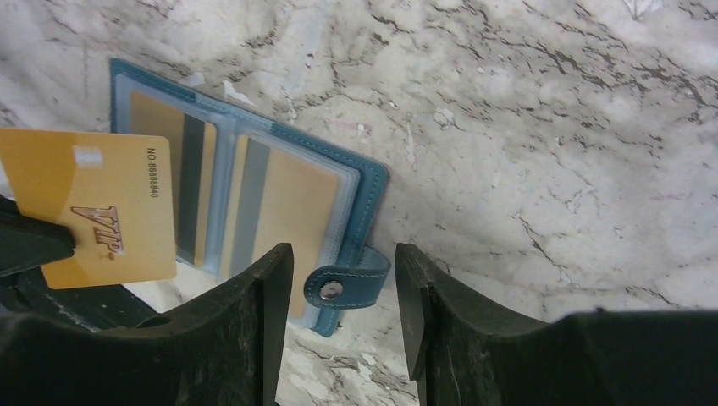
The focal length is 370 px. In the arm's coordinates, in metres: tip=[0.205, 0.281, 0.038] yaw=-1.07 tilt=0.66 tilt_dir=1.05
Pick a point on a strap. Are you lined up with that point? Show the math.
Strap: at (352, 283)
Spot straight below the gripper: (362, 232)
Offset right in the image ~ 0.004 m
Offset up in the image ~ -0.014 m
Image right, in the arm's axes = (cos(yaw), sin(yaw)) = (cos(-1.07), sin(-1.07)) = (0.480, -0.877)
Image up, in the arm's axes = (-sin(yaw), cos(yaw)) = (0.877, 0.480)
Move = offset right * image right + offset up * image up = 0.004 * (0.480, -0.877) + (-0.014) * (0.877, 0.480) = (-0.010, -0.010) m
Target = tip + move = (0.205, 0.281) + (-0.010, -0.010) = (0.195, 0.271) m
Length of the move = sqrt((-0.010)**2 + (-0.010)**2) = 0.014 m
Lined up (within 0.02 m)? 0.014 < 0.02, so yes
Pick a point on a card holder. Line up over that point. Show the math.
Card holder: at (355, 186)
Spot straight below the gripper: (362, 232)
Offset right in the image ~ -0.001 m
Offset up in the image ~ 0.022 m
Image right, in the arm's axes = (cos(yaw), sin(yaw)) = (cos(-1.07), sin(-1.07)) = (0.480, -0.877)
Image up, in the arm's axes = (-sin(yaw), cos(yaw)) = (0.877, 0.480)
Move = offset right * image right + offset up * image up = -0.001 * (0.480, -0.877) + 0.022 * (0.877, 0.480) = (0.019, 0.011) m
Target = tip + move = (0.205, 0.281) + (0.019, 0.011) = (0.224, 0.292) m
Length of the move = sqrt(0.019**2 + 0.011**2) = 0.022 m
Lined up already (within 0.02 m)? 0.022 >= 0.02, so no
